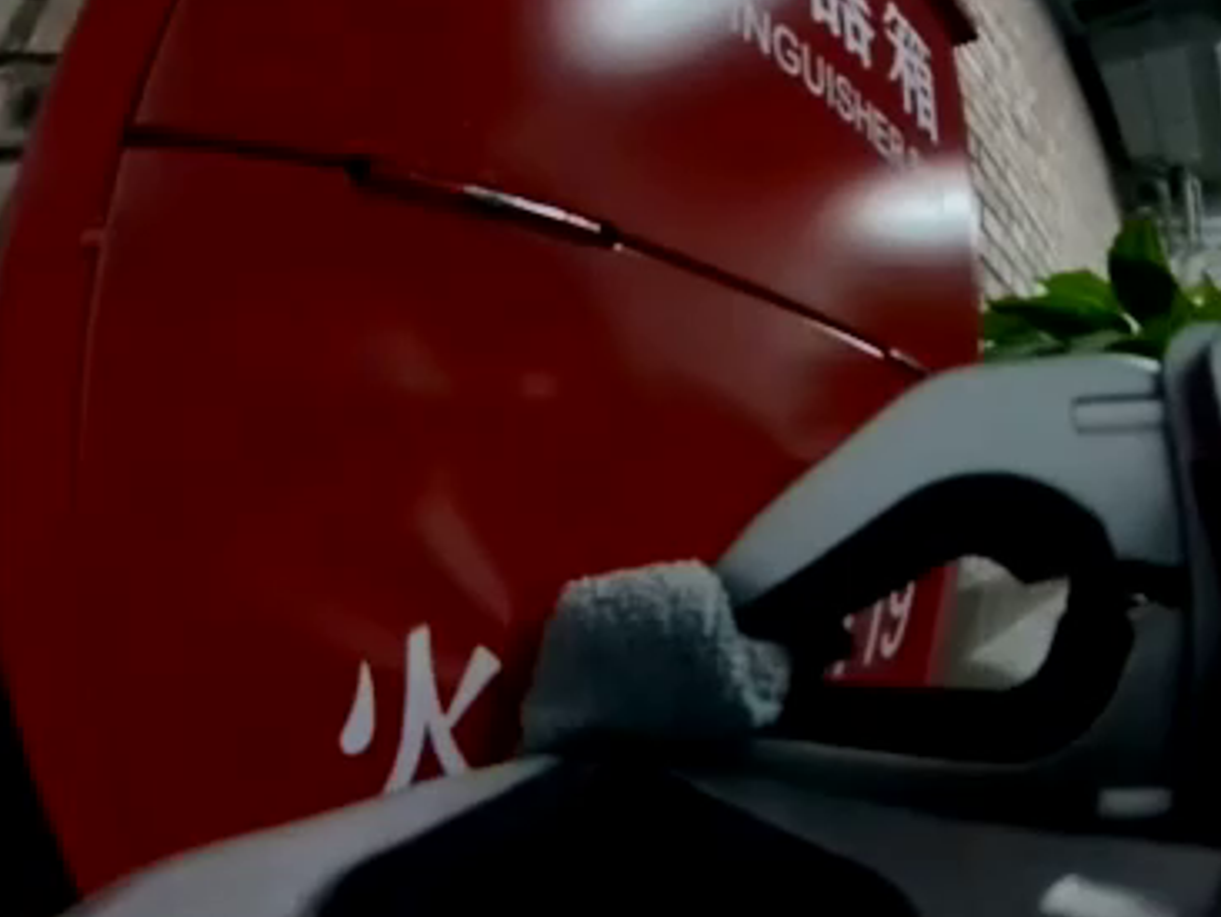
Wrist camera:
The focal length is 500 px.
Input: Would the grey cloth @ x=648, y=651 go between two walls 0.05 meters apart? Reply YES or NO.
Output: YES
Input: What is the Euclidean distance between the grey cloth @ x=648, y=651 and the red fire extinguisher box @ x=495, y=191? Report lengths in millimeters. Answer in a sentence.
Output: Measured in 3D, the distance from the grey cloth @ x=648, y=651 to the red fire extinguisher box @ x=495, y=191 is 88 millimeters.
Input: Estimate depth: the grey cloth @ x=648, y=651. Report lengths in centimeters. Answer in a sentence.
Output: The z-distance from the camera to the grey cloth @ x=648, y=651 is 8.4 centimeters.
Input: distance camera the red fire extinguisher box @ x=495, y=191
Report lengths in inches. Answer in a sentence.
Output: The camera sees the red fire extinguisher box @ x=495, y=191 at a depth of 3.3 inches.
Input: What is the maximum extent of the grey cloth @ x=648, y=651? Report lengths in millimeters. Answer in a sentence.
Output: Tip to tip, the grey cloth @ x=648, y=651 measures about 45 millimeters.
